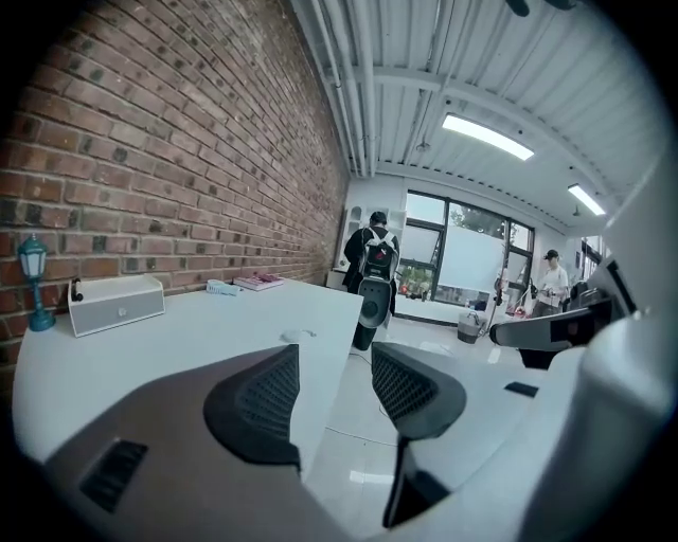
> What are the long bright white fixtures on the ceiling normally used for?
They are used to light up the room.
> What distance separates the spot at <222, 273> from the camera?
around 0.65 m
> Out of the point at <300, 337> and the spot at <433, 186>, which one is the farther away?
the spot at <433, 186>
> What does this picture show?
A robot gripper reaches into a bright room with a brick wall, a white table holding a few items, and two people in the background near large windows.
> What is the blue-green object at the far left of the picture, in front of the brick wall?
It is a small decorative lantern shaped like a street lamp.
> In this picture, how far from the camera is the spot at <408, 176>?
around 2.69 m
